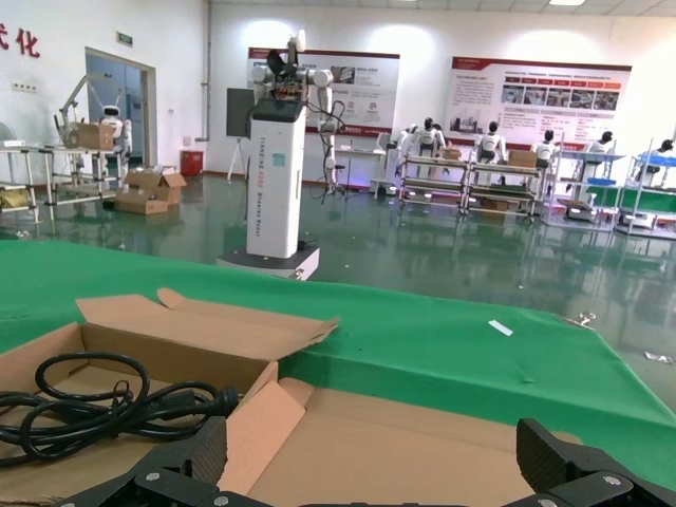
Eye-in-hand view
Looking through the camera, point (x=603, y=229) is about eighteen feet away.
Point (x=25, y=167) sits fourteen feet from the camera.
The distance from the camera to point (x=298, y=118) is eight feet.
